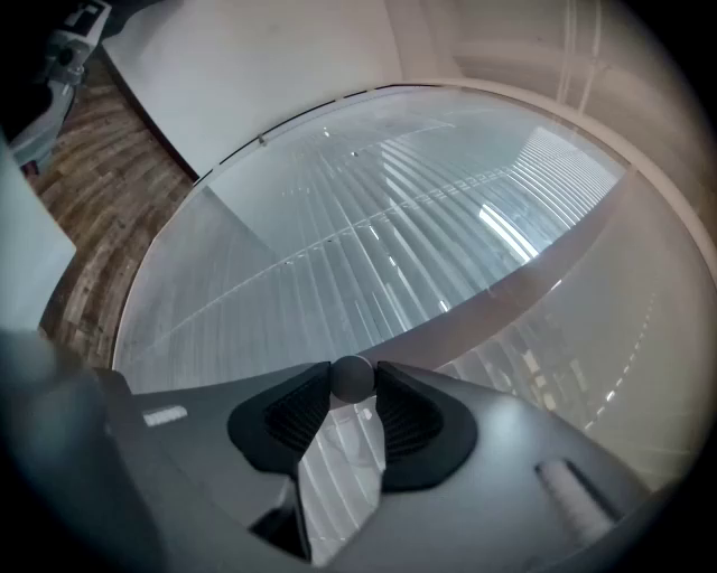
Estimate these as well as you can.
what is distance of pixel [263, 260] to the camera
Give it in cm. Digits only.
24.4
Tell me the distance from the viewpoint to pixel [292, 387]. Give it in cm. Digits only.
7.0
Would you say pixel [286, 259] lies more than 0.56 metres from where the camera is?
nope
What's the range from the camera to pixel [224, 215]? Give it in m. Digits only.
0.386
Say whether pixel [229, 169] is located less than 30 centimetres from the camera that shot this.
nope
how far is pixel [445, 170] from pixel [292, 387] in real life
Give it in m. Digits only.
0.358
